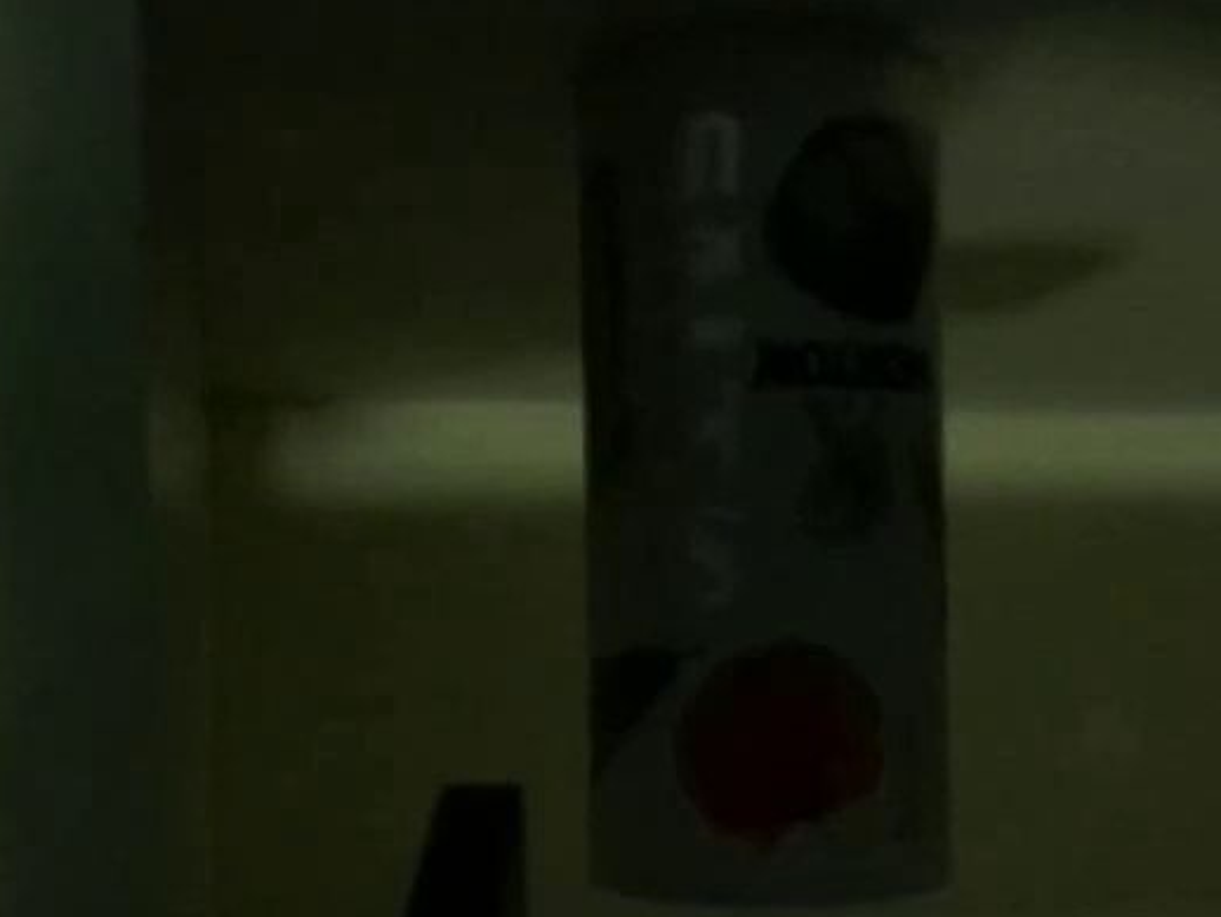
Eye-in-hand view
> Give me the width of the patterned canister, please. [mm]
In reality, the patterned canister is 38 mm wide.
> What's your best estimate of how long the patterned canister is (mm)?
At its longest, the patterned canister measures roughly 89 mm.
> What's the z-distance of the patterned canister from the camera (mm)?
The distance between the lens and the patterned canister is 176 mm.
